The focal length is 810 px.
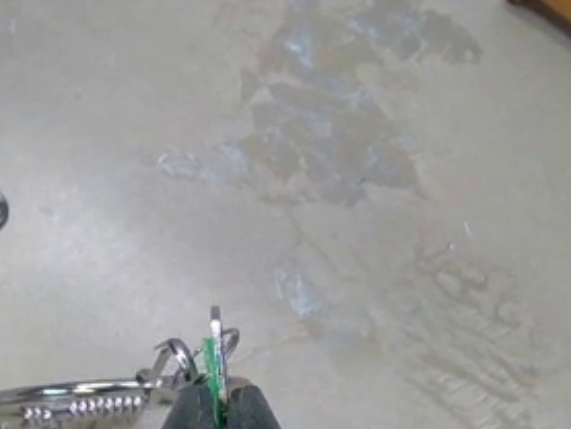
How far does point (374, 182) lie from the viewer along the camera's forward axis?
0.371m

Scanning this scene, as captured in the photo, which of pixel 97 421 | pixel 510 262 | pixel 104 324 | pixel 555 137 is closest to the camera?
pixel 97 421

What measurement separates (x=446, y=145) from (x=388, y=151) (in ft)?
0.091

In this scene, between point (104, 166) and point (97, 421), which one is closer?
point (97, 421)

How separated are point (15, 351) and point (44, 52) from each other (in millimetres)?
153

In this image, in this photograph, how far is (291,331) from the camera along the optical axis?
329mm

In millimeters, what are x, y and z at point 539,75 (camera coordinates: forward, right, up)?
(415, 123, 67)

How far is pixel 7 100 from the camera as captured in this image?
0.373m

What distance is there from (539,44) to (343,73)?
10.3 cm

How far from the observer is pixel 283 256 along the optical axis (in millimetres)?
347

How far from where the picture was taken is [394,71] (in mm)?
406

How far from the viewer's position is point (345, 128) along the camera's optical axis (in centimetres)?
38.5

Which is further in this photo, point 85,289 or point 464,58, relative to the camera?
point 464,58

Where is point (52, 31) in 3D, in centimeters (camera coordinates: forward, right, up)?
(39.6, -11.3, 8.7)

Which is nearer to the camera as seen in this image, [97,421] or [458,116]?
[97,421]

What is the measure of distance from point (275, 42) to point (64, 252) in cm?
15.0

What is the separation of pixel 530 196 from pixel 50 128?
0.718 ft

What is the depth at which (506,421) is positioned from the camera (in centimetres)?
31.9

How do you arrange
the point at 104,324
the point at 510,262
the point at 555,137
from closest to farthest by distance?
the point at 104,324
the point at 510,262
the point at 555,137

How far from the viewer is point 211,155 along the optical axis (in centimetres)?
36.9

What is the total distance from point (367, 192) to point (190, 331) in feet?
0.339

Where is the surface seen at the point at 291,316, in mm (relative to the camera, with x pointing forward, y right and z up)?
(332, 2, -42)

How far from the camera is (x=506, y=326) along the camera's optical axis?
0.341 meters
